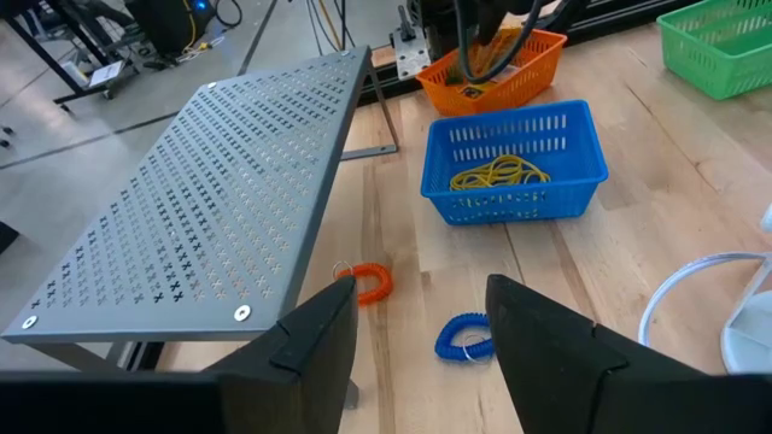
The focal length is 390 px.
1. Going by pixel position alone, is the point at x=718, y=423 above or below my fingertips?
below
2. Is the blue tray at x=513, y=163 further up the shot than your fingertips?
yes
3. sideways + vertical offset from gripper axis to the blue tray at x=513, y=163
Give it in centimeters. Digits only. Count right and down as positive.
(11.9, 2.8)
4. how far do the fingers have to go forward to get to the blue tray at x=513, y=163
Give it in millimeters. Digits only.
312
